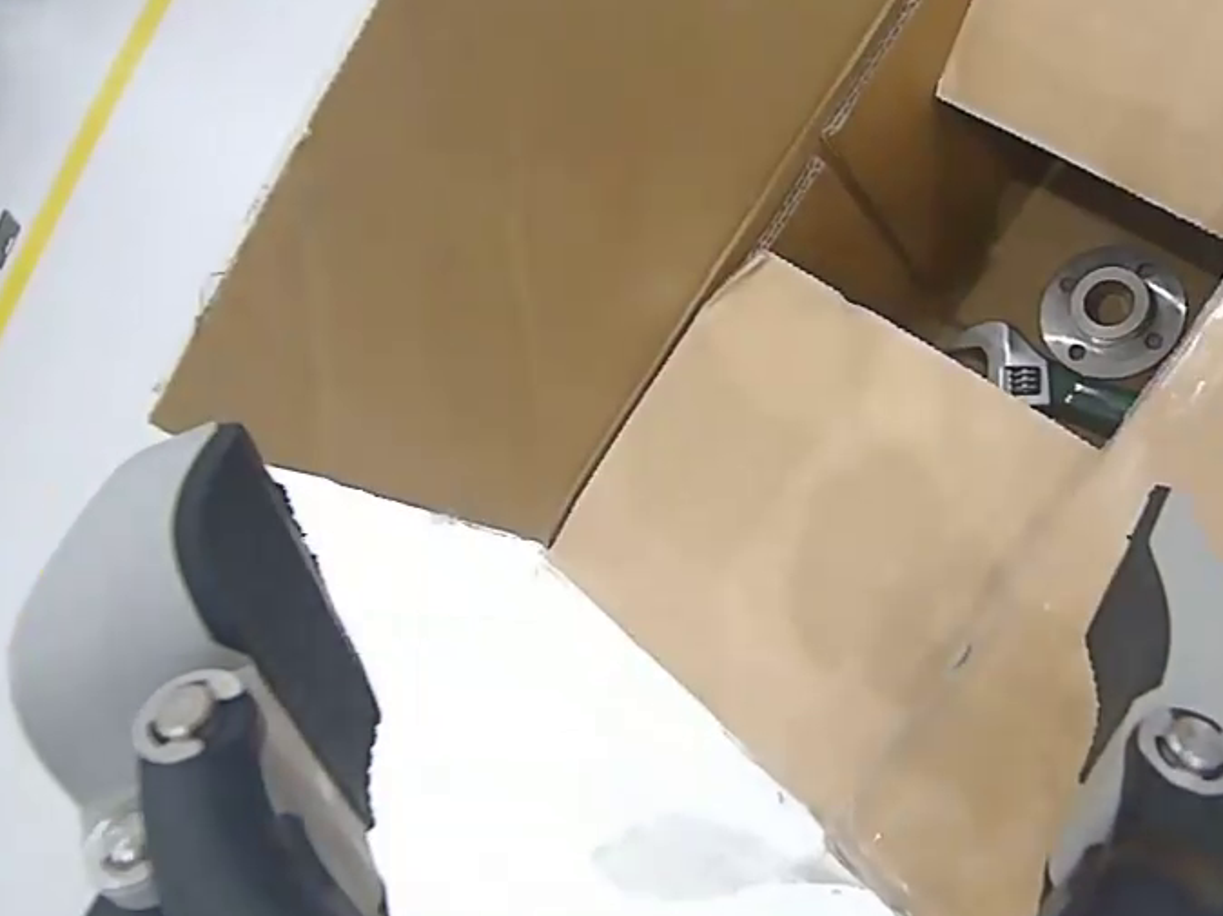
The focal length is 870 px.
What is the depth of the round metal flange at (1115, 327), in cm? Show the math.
Physical span ~ 5.3 cm
Edge pixels: (1115, 245), (1115, 380)
Span in pixels = 380 - 245 = 135 px
Depth = focal length * physical span / span in pixels = 870 * 5.3 / 135 = 34.2 cm
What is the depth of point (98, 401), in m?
1.665
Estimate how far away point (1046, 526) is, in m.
0.209
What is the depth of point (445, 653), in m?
0.487
